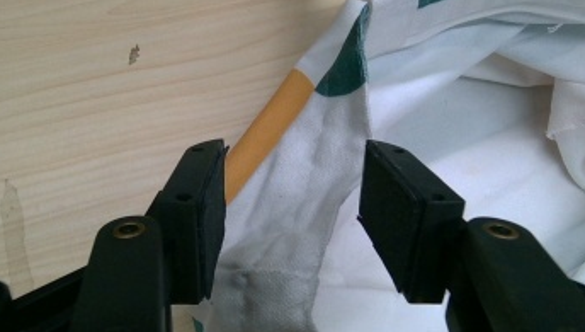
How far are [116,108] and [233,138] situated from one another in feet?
0.237

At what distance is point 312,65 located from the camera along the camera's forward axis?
8.84 inches

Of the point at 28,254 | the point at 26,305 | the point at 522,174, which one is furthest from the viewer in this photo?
the point at 522,174

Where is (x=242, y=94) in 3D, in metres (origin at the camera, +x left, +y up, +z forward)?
(0.032, 0.044, 0.229)

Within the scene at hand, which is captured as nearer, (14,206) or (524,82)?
(14,206)

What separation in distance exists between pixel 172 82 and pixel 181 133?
3.7 cm

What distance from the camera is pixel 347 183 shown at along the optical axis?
15.0cm

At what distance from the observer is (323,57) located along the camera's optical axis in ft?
0.726

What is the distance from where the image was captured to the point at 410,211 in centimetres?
8.3

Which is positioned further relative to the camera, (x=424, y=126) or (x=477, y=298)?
(x=424, y=126)

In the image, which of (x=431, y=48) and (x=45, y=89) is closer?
(x=431, y=48)

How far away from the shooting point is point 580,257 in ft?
0.703

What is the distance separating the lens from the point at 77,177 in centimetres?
19.3

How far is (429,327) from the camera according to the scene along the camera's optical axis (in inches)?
6.87

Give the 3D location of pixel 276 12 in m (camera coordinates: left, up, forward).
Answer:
(0.012, 0.108, 0.261)

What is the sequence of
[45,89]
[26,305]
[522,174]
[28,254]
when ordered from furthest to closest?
[522,174] > [45,89] > [28,254] > [26,305]

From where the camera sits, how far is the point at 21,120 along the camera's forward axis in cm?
20.2

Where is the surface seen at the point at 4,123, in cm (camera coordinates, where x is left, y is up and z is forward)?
(16.4, 2.4, 20.0)

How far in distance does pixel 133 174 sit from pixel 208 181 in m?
0.130

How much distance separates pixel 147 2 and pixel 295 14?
103mm

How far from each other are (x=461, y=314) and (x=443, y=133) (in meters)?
0.180

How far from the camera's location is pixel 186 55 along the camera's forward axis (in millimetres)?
235

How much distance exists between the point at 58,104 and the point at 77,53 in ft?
0.124
